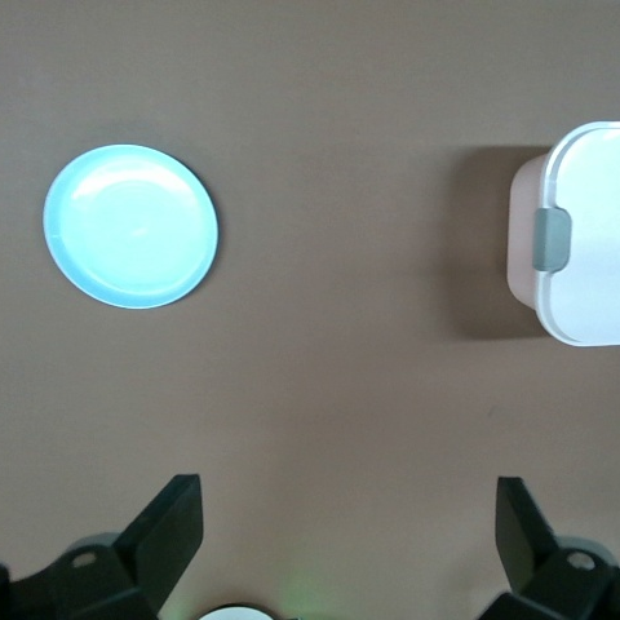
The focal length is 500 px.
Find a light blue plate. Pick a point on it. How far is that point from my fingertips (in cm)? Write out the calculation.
Where the fingertips would meet: pixel (348, 504), depth ≈ 16.4 cm
Light blue plate: pixel (131, 225), depth ≈ 57.7 cm
Ahead = object depth - fingertip depth = 57.7 - 16.4 = 41.3 cm
Right of the fingertips ≈ -27.8 cm
Down from the fingertips ≈ -16.7 cm
Total distance = √(ahead² + right² + down²) = √(41.3² + (-27.8)² + (-16.7)²) = 52.5 cm
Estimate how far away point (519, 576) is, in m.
0.122
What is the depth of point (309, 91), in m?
0.586
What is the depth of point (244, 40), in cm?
56.2
